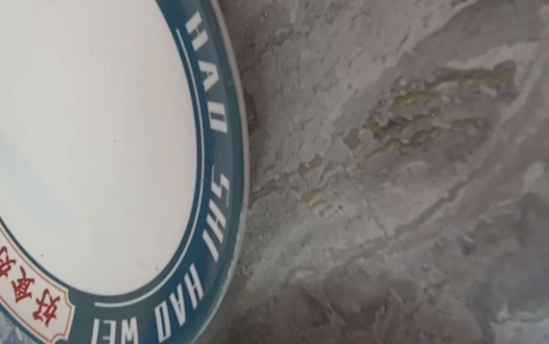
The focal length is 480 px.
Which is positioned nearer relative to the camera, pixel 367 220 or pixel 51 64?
pixel 367 220

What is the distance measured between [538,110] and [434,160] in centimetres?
2.3

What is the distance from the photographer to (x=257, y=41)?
13.2 centimetres

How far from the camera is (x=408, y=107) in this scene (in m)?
0.119

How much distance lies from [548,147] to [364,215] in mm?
44

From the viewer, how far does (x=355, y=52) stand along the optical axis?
0.120m

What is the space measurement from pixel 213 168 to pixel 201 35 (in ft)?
0.115

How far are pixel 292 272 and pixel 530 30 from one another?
8.6cm

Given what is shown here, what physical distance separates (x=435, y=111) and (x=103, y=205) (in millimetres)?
119

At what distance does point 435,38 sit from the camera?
11.2 centimetres

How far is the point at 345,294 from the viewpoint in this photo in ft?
0.467

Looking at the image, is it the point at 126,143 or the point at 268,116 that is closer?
the point at 268,116

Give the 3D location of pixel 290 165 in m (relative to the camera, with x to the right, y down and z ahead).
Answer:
(0.004, -0.002, 0.139)

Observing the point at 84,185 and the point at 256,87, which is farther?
the point at 84,185

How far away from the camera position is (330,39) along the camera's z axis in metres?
0.122

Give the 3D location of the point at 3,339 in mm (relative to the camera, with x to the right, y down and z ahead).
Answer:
(-145, 83, 247)

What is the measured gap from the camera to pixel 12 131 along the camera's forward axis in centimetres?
18.8

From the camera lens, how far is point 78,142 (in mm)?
171

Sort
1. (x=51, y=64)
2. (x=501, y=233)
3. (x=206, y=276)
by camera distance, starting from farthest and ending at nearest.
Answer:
(x=51, y=64), (x=206, y=276), (x=501, y=233)

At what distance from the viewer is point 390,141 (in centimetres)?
12.3

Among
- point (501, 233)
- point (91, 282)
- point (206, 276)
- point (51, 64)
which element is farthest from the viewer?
point (91, 282)

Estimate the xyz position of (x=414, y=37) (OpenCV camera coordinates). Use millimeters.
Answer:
(32, -30, 113)

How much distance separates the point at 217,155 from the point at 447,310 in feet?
0.225
